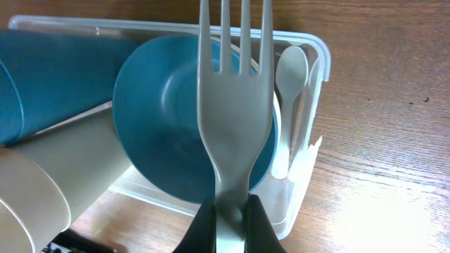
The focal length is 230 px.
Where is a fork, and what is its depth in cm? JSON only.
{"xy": [235, 95], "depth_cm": 9.1}
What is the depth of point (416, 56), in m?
0.21
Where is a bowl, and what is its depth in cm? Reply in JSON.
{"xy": [155, 90], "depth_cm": 26.0}
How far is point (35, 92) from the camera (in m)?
0.17
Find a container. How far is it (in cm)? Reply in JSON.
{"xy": [282, 192], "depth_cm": 30.6}
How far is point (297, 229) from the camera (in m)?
0.32
